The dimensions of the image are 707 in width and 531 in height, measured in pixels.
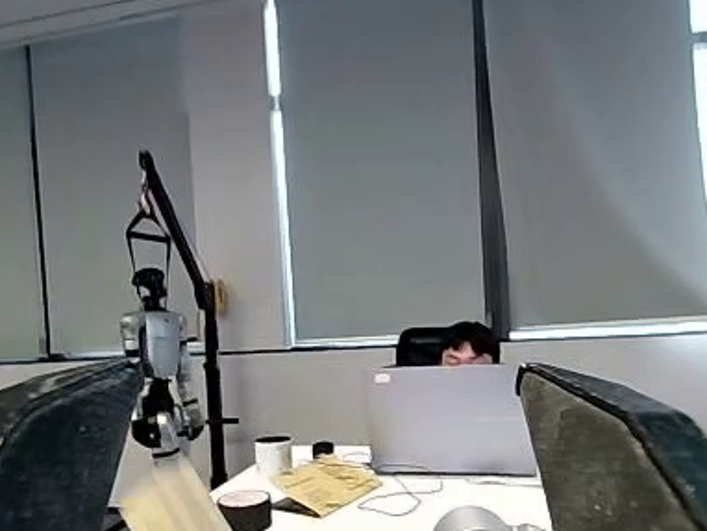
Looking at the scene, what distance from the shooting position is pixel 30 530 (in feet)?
0.204

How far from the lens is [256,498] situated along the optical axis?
2.849 ft

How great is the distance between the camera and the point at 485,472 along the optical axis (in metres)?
1.090

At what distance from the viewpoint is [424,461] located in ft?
3.649

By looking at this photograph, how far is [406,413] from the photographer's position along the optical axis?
112.1 cm

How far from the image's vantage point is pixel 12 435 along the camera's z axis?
6.1 cm

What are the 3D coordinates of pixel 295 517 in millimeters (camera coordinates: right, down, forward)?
(-99, 427, 908)

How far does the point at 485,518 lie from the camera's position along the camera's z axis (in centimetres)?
35.8

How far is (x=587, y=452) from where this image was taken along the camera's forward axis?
0.242 feet

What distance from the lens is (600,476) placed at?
0.230 feet
